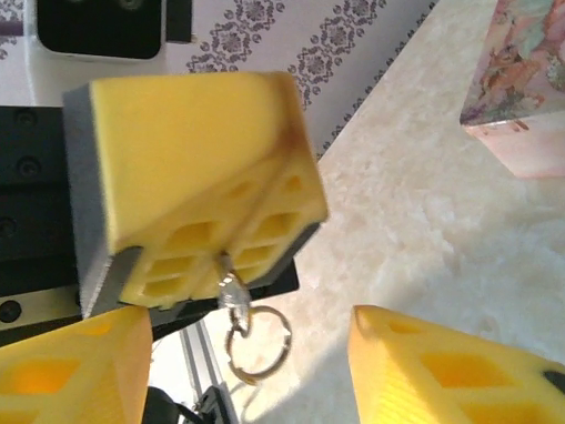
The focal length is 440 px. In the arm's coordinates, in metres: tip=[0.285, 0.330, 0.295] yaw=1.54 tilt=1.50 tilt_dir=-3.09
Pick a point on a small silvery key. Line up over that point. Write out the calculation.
Small silvery key: at (234, 289)
Going straight down, the gripper lands at: (250, 327)
Offset right in the picture ≈ -0.002 m
Offset up in the picture ≈ 0.012 m
Picture right, in the arm's axes = (cos(yaw), sin(yaw)) = (cos(1.54), sin(1.54)) = (0.031, 1.000)
Picture up, in the arm's axes = (-sin(yaw), cos(yaw)) = (-1.000, 0.031)
Move = offset right * picture right + offset up * picture up = -0.002 * (0.031, 1.000) + 0.012 * (-1.000, 0.031) = (-0.012, -0.002) m
Target = tip + move = (0.285, 0.330) + (-0.012, -0.002) = (0.273, 0.328) m
Length of the move = sqrt((-0.012)^2 + (-0.002)^2) = 0.012 m
Already lined up (within 0.02 m)? 0.012 < 0.02, so yes
